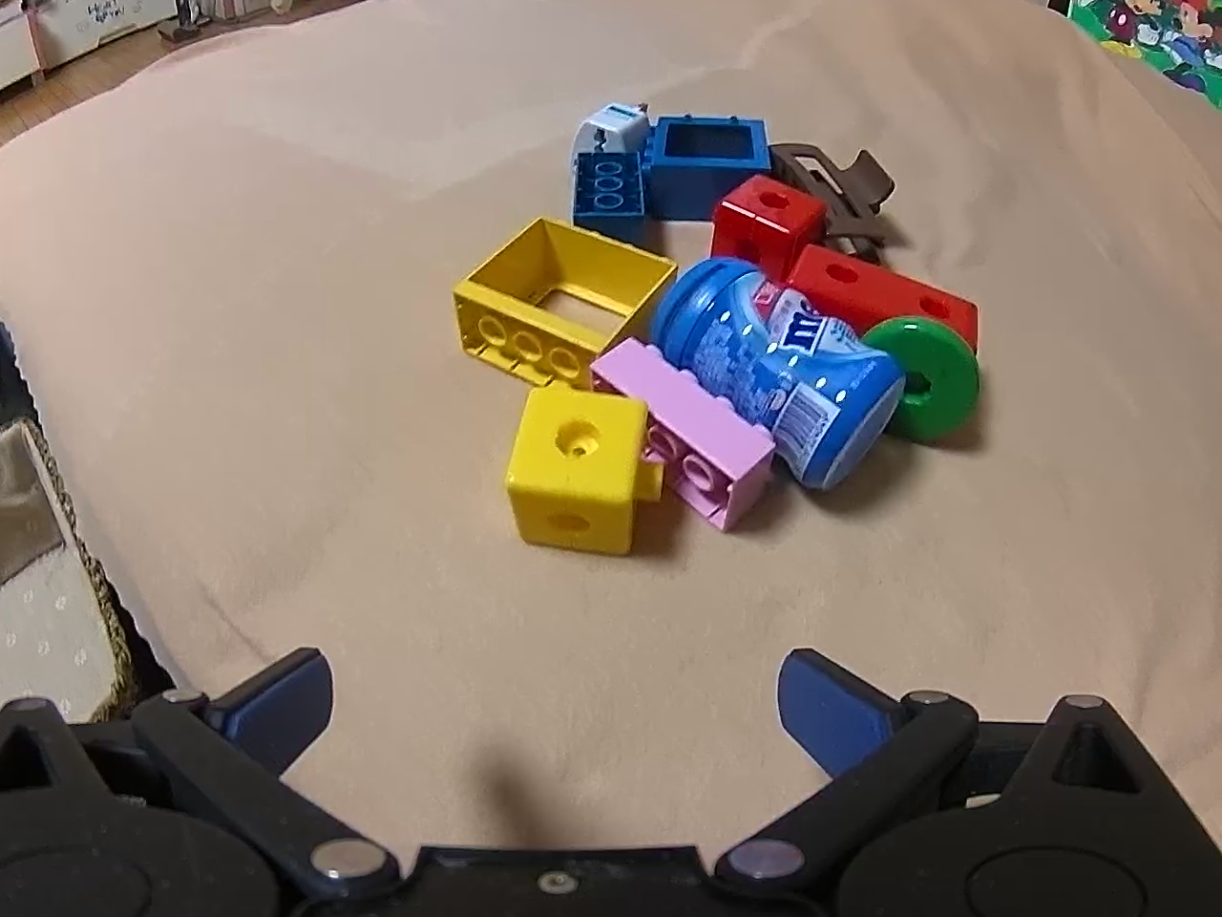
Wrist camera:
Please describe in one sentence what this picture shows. A black gripper with blue-padded fingers faces a group of colourful plastic blocks and other small objects, including a blue candy container, resting on a beige cloth.
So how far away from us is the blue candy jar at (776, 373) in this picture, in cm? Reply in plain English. Depth: 20.7 centimetres.
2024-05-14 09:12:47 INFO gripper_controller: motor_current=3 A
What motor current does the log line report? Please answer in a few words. 3 A
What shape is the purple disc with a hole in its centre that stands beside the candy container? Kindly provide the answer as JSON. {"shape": "round", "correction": "The disc is green, not purple."}
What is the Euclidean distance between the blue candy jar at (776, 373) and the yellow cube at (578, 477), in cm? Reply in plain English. The distance is about 6.8 centimetres.
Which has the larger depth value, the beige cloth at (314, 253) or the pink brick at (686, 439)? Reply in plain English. The beige cloth, by depth.
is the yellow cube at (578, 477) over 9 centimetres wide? No.
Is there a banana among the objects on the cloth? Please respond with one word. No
